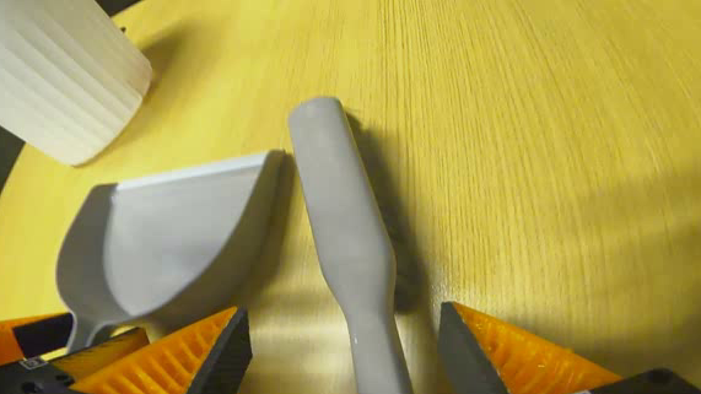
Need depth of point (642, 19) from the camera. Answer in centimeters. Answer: I'd estimate 20.9 cm.
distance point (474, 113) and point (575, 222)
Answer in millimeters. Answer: About 93 mm apart.
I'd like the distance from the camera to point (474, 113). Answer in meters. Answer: Approximately 0.227 m.
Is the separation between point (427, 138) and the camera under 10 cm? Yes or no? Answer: no
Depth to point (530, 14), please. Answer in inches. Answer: Depth: 9.7 in.
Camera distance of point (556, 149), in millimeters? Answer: About 199 mm.
